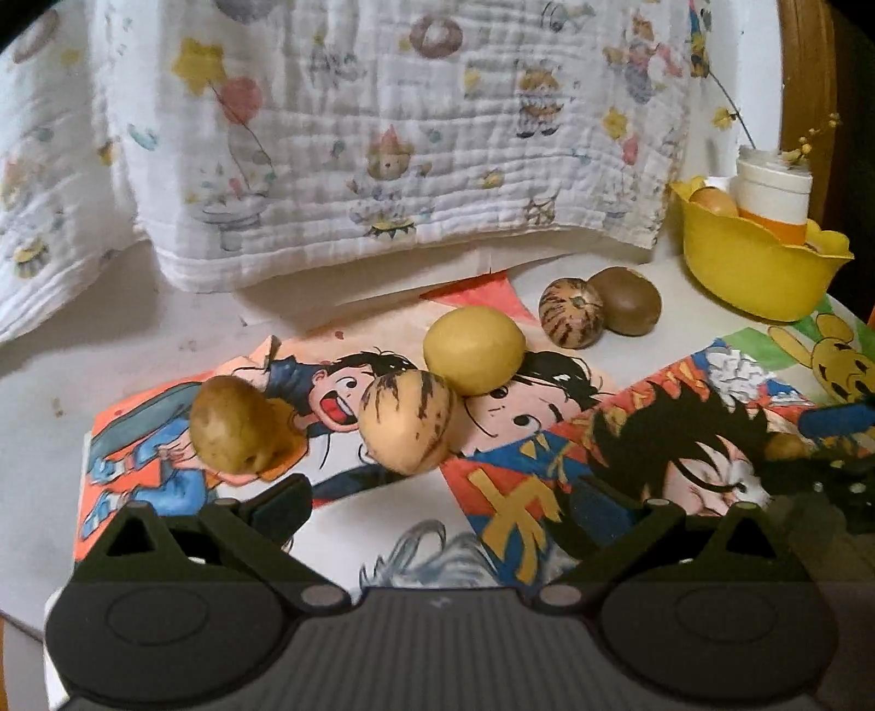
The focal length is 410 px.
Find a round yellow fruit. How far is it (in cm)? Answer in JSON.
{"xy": [473, 350], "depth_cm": 23.3}
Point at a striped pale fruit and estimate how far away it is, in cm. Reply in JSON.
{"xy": [408, 419], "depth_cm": 18.7}
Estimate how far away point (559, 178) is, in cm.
28.0
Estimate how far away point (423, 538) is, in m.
0.179
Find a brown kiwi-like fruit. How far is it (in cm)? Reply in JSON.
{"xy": [626, 301], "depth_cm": 27.9}
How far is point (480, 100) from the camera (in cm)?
22.5
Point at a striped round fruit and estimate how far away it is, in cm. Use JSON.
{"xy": [572, 312], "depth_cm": 26.6}
